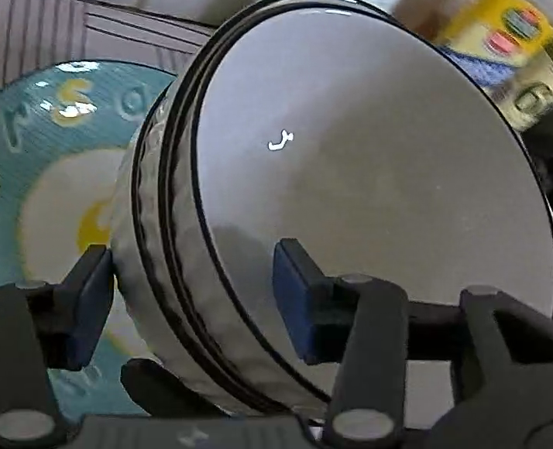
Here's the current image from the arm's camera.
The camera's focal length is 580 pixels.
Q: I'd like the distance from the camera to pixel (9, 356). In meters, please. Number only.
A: 0.077
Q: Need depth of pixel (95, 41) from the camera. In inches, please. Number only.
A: 14.5
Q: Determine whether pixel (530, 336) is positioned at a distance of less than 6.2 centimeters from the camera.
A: Nope.
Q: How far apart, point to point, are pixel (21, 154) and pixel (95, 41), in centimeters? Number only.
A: 13.0
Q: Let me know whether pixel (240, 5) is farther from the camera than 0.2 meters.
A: Yep.
